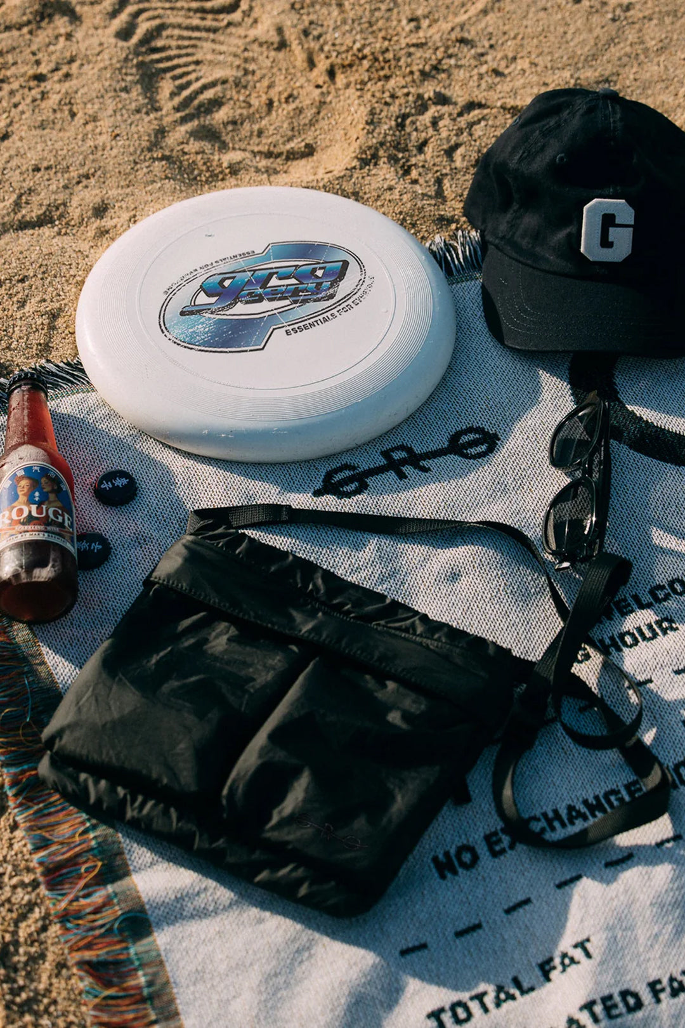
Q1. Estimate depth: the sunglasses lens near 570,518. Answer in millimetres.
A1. About 882 millimetres from the camera.

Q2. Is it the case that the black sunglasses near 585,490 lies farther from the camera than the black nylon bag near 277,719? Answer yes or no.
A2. yes

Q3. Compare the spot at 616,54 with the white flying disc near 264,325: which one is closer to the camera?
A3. The white flying disc near 264,325 is closer to the camera.

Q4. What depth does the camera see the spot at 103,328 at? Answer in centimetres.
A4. The depth is 94.5 centimetres.

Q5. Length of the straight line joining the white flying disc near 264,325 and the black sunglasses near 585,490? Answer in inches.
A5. About 10.4 inches, straight-line.

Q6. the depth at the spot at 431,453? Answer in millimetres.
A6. 928 millimetres.

